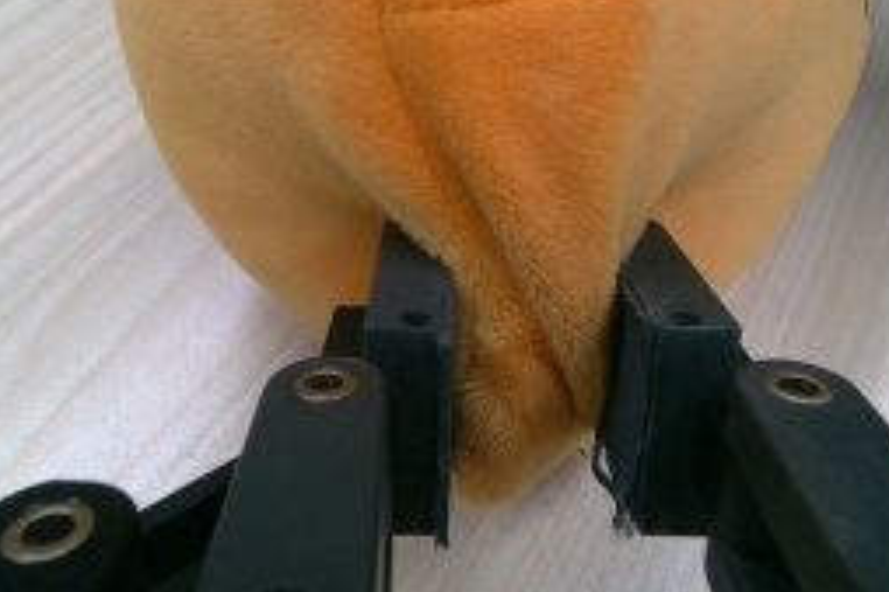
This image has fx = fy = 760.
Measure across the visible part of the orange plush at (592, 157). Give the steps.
True size ~ 9.4 cm
Opposite edges: (166, 157), (824, 157)
Size in the image = 824 - 166 = 658 px
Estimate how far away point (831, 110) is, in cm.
10.9
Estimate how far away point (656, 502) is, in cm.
8.0
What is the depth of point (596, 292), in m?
0.082
